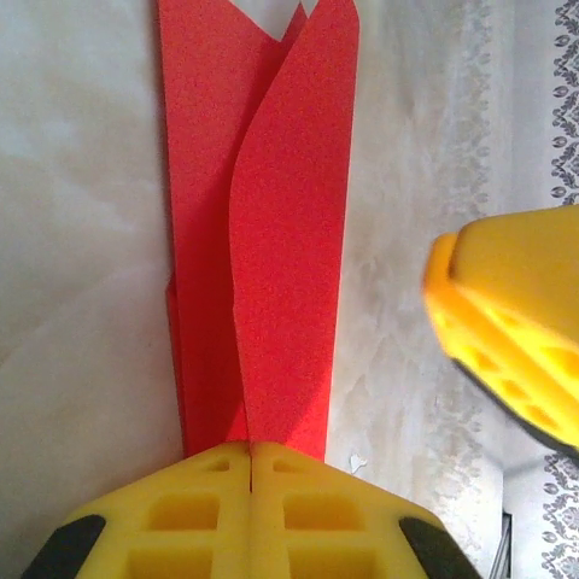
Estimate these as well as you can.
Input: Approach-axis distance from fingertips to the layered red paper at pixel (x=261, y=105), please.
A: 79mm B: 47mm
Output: B
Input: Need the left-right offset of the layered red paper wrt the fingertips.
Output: Right: 2mm
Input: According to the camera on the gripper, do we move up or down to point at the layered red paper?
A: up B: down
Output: A
